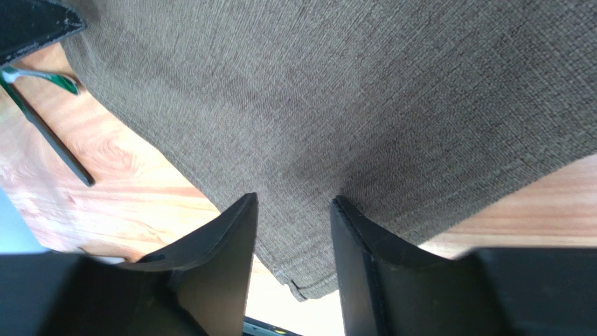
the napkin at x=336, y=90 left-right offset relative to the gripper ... right 1.8 centimetres
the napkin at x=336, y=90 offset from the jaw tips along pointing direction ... 2.2 centimetres
